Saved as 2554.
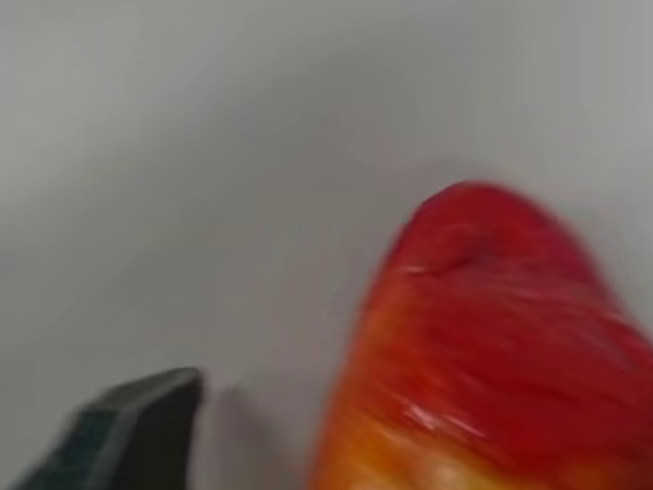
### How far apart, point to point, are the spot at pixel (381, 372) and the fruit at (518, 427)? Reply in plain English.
Close to 1.6 centimeters.

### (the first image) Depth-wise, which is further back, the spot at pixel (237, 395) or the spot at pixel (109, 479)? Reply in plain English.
I think the spot at pixel (237, 395).

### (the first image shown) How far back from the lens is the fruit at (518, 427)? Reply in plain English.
About 7.0 centimeters.

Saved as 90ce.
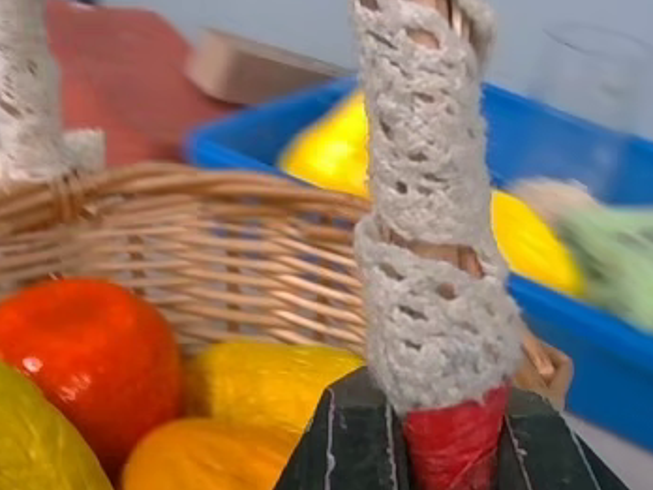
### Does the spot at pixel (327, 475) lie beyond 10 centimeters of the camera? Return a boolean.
false

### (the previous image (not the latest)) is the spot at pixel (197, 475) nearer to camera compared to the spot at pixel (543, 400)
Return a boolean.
false

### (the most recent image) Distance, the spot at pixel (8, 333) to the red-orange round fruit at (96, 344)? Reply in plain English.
That's roughly 2.4 centimeters.

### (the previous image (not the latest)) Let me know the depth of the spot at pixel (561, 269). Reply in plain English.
Around 9.6 centimeters.

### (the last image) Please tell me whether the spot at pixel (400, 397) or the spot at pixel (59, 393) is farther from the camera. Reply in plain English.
I think the spot at pixel (59, 393).

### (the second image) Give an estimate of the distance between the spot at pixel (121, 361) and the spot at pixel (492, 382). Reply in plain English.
I'd say 15.0 centimeters.

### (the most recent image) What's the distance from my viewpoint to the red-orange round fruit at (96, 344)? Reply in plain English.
I'd estimate 20.3 centimeters.

